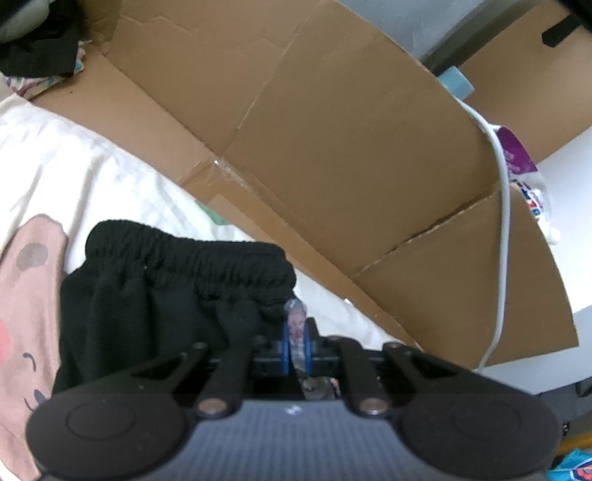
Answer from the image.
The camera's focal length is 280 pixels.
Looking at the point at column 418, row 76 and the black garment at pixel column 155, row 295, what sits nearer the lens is the black garment at pixel column 155, row 295.
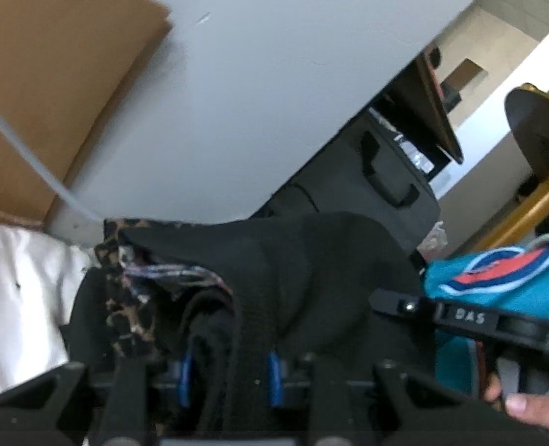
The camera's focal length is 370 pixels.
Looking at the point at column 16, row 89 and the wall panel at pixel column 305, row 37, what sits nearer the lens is the point at column 16, row 89.
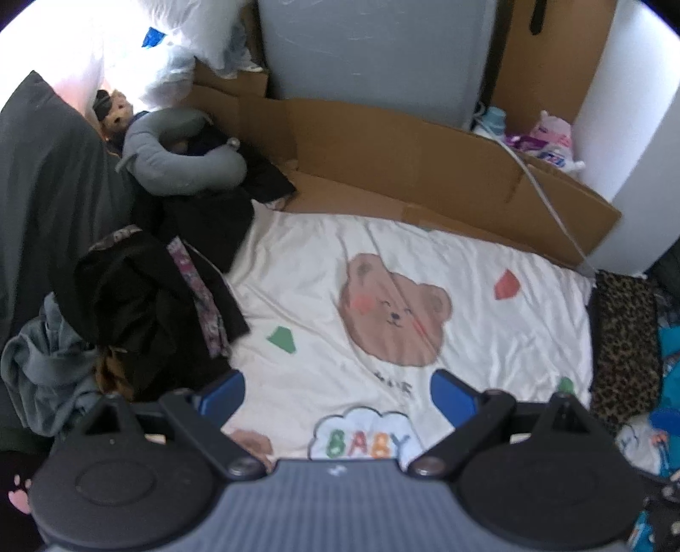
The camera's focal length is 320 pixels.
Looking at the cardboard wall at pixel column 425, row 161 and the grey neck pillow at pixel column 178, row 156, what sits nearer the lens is the grey neck pillow.
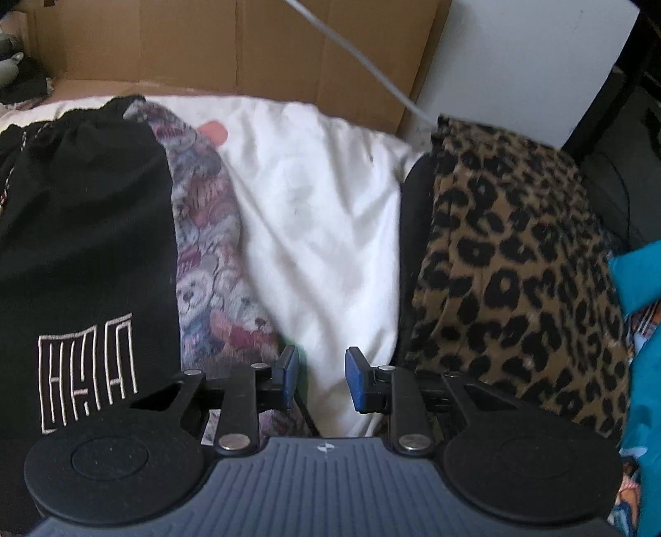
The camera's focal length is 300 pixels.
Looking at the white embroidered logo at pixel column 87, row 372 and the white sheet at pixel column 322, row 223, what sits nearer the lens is the white embroidered logo.
